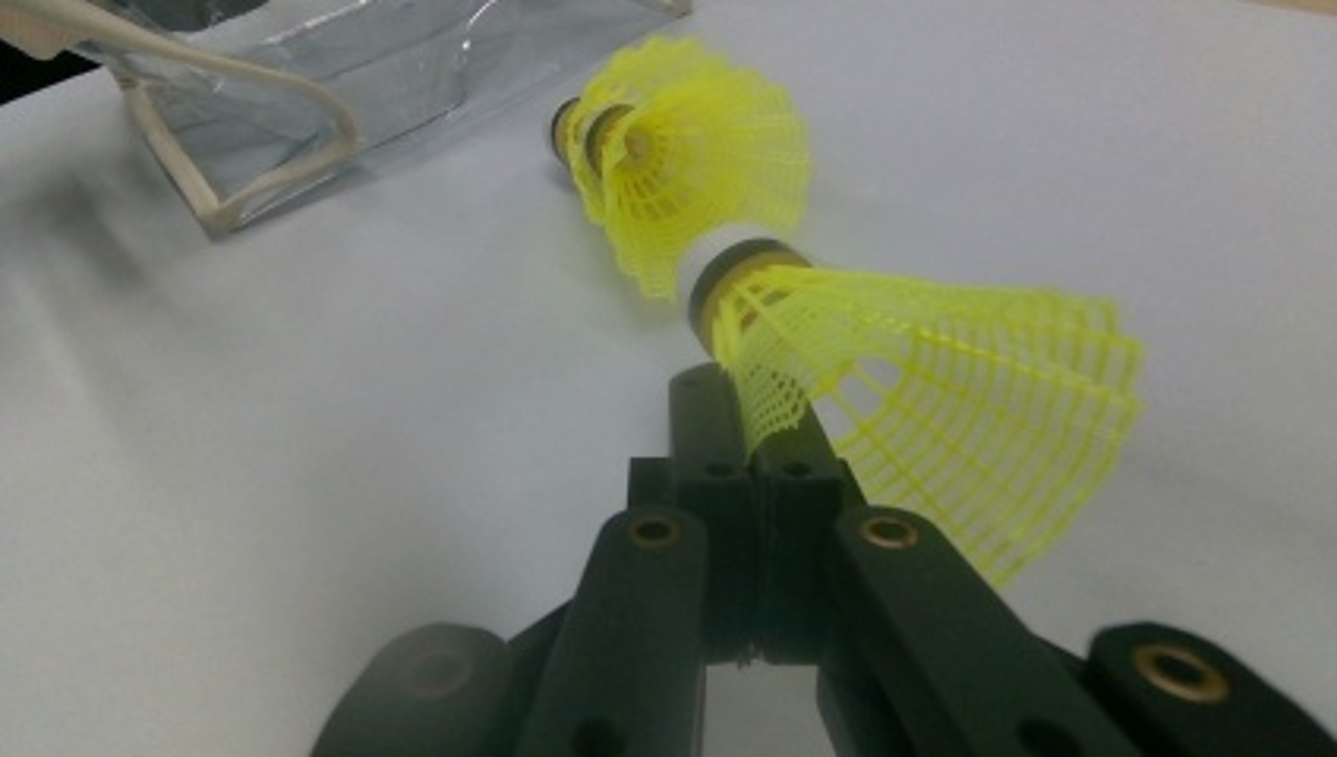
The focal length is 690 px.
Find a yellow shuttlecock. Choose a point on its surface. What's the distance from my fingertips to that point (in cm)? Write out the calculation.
Where the fingertips would meet: at (722, 417), depth ≈ 11.2 cm
Yellow shuttlecock: at (679, 134), depth ≈ 22.1 cm
Ahead = object depth - fingertip depth = 22.1 - 11.2 = 10.9 cm
Right of the fingertips ≈ -0.5 cm
Down from the fingertips ≈ -8.5 cm
Total distance = √(ahead² + right² + down²) = √(10.9² + (-0.5)² + (-8.5)²) = 13.8 cm
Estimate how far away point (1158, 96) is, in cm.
23.9
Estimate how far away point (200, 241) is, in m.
0.28
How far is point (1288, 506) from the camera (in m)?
0.14
